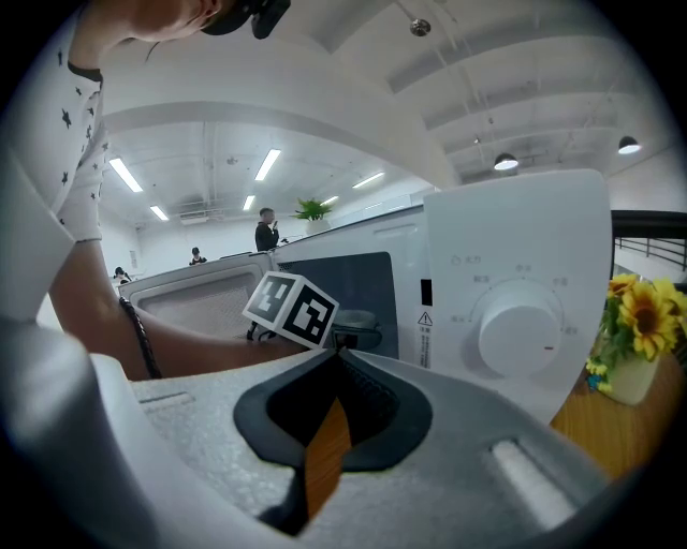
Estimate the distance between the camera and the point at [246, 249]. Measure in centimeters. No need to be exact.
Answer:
466
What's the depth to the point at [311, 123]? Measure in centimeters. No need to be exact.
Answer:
115
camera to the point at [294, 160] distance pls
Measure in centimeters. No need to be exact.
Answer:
337
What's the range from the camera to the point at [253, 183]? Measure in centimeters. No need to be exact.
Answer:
389
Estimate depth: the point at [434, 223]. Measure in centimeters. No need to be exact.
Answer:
8
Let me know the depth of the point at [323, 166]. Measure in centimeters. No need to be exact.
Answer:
391
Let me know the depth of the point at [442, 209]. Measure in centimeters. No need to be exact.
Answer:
7
